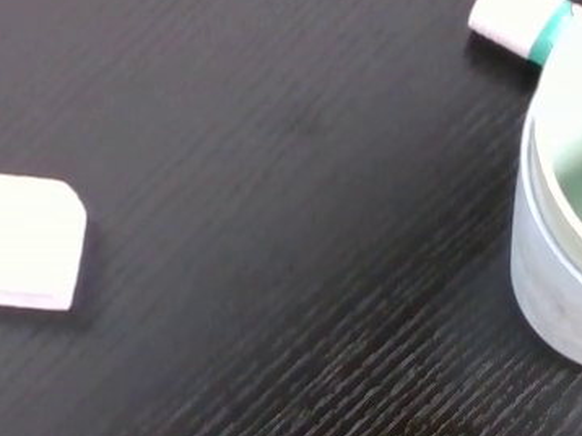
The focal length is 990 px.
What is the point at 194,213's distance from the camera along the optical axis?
321 millimetres

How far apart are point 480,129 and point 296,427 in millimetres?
112

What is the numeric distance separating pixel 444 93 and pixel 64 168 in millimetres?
128

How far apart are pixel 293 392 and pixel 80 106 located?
12.4 centimetres

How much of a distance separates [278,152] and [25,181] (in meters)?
0.082

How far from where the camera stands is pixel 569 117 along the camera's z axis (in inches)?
9.52

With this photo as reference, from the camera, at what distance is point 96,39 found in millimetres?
348

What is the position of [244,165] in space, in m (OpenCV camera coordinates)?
(-0.015, -0.017, 0.325)

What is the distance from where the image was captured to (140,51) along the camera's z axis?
13.56 inches

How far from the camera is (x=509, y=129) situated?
321 mm

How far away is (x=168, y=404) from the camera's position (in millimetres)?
300

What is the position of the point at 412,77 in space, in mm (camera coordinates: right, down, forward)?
(39, -46, 331)

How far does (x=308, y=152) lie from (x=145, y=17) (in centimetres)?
7.9

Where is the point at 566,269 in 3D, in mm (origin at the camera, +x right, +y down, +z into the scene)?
(57, 11, 208)

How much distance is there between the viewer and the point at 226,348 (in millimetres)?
304

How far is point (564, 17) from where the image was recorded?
30.9 centimetres

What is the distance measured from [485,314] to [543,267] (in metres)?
0.075

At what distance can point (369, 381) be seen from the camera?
0.296 meters
